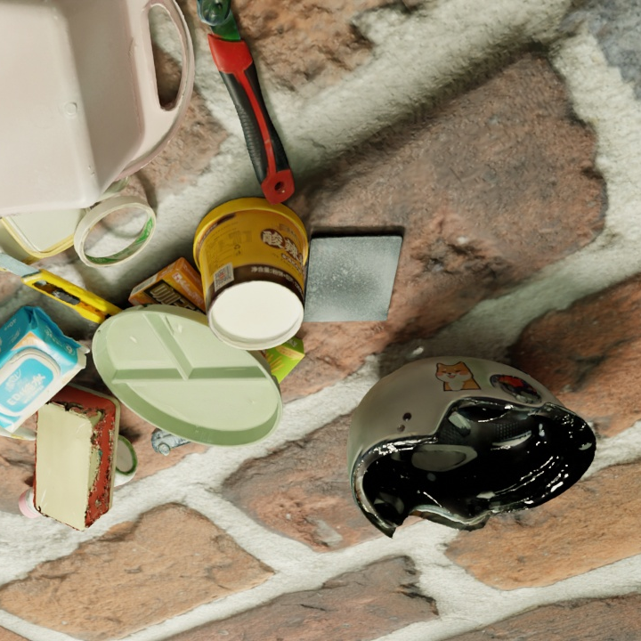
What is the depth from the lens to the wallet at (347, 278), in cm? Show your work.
Opposite edges: (306, 277), (395, 277)
Real span across the view ≈ 9.6 cm
Span in the image = 395 − 306 = 89 px
Focal length ≈ 820 px
Distance from the camera = focal length × real span ÷ span in the image = 820 × 9.6 ÷ 89 = 88.4 cm
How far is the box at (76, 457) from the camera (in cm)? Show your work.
Opposite edges: (80, 387), (71, 527)
Real span across the view ≈ 17.2 cm
Span in the image = √((80 − 71)² + (527 − 387)²) = 140 px
Distance from the camera = focal length × real span ÷ span in the image = 820 × 17.2 ÷ 140 = 100.7 cm
